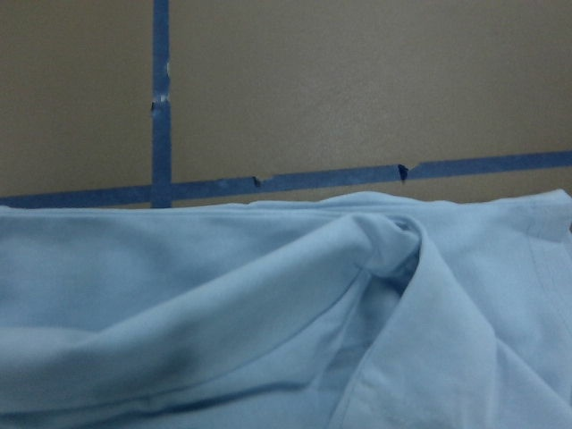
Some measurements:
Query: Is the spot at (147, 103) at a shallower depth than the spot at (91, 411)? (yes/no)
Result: No.
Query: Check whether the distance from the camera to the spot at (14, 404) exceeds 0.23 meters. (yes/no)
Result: No.
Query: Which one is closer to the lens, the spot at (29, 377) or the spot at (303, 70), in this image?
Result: The spot at (29, 377).
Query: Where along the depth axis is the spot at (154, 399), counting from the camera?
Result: 0.167 meters.
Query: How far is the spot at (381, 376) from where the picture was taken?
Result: 0.170 meters.
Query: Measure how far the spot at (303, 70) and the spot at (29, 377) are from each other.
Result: 0.206 meters.
